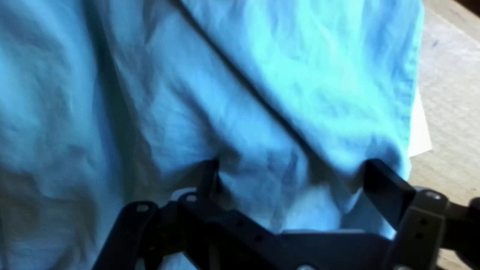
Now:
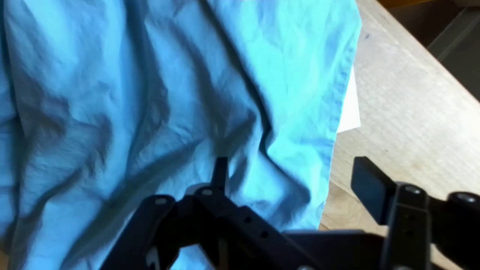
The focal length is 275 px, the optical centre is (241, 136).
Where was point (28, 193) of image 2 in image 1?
out of view
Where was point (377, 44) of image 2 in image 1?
[450, 52]
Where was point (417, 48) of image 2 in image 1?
out of view
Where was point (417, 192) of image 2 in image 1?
on the gripper
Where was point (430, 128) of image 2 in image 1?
out of view
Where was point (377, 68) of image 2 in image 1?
[453, 83]
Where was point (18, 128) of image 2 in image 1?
out of view
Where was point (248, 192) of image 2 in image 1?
hidden
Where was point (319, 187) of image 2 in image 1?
hidden
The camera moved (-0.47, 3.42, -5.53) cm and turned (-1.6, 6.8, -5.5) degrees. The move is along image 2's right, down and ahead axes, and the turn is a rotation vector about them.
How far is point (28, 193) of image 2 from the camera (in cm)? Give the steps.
In image 1: out of view, so can't triangulate
Depth ≈ 23.8 cm
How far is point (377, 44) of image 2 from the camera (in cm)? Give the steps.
In image 1: (450, 52)
Lens distortion: small
With the camera's turn undone = (450, 52) rotated by (1.6, -6.8, 5.5) degrees = (411, 68)
Parallax in x = 411 − 377 = 34 px
Pixels from centre = 411 − 241 = 170 px
Depth = (focal length × move right − pixels from centre × move ahead) ÷ parallax = (275 × (-0.47) − 170 × (-5.53)) ÷ 34 = (-129.25 − (-940.1)) ÷ 34 = 810.85 ÷ 34 = 23.8 cm
